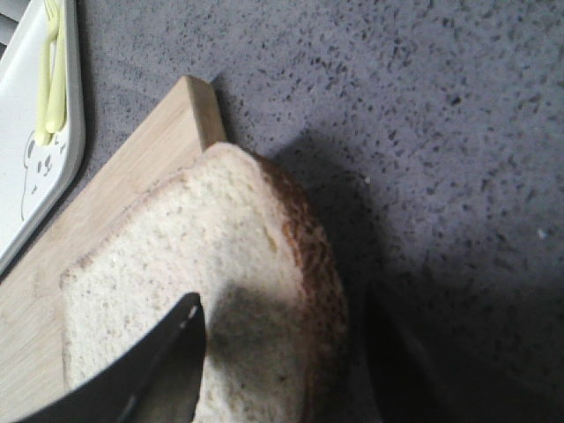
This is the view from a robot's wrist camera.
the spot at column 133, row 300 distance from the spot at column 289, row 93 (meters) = 0.100
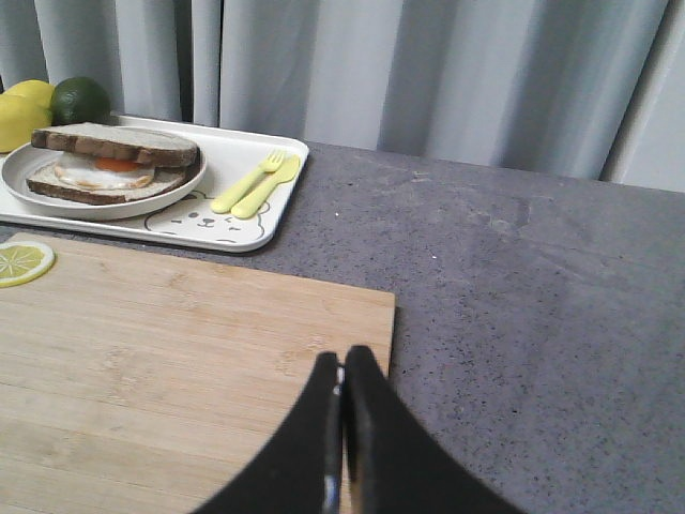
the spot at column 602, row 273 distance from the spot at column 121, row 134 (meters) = 0.509
